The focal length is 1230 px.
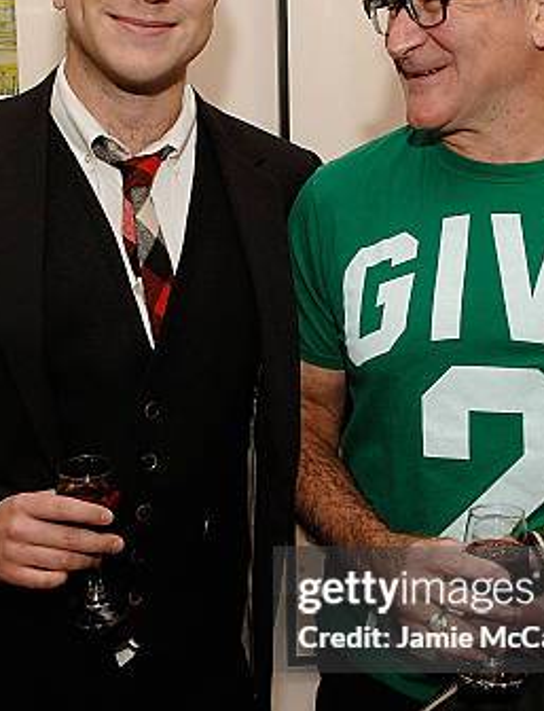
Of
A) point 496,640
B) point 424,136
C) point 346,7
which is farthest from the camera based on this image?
point 346,7

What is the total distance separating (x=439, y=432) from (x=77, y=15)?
0.74 meters

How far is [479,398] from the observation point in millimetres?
1636

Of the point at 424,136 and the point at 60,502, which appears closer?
the point at 60,502

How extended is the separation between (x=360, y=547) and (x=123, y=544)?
340 millimetres

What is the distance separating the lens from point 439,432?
1661mm

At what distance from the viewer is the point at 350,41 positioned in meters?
2.50

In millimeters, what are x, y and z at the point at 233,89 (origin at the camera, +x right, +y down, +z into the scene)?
(-77, -540, 2527)

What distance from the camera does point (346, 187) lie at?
1766 mm

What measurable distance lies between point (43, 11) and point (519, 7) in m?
1.09

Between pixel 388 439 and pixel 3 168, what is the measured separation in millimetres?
638

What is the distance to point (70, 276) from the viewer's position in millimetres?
1631

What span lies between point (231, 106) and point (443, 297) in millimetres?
1036

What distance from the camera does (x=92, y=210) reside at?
65.1 inches

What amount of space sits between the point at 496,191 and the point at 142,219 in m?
0.48

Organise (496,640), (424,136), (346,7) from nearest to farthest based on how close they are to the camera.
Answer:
(496,640) → (424,136) → (346,7)

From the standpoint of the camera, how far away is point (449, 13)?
164 centimetres

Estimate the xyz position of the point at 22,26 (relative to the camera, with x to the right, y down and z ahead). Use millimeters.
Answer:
(-479, -631, 2402)

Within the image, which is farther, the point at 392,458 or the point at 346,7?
the point at 346,7

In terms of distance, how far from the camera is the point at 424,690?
66.9 inches

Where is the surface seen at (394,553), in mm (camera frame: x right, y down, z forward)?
(162, 261, 1612)

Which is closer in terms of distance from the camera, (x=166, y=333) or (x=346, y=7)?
(x=166, y=333)

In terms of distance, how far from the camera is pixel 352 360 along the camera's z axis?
1728mm
